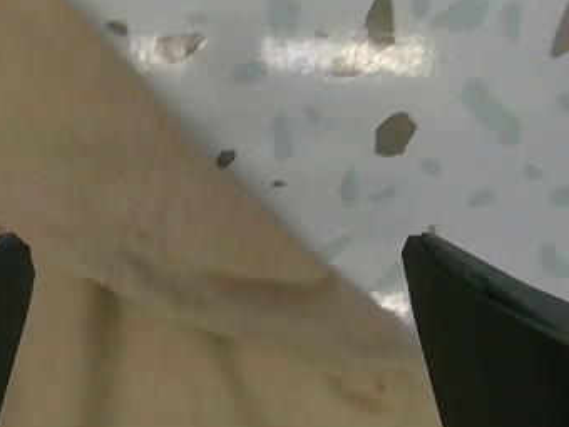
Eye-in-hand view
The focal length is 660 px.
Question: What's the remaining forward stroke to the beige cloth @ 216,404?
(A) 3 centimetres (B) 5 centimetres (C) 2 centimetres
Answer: C

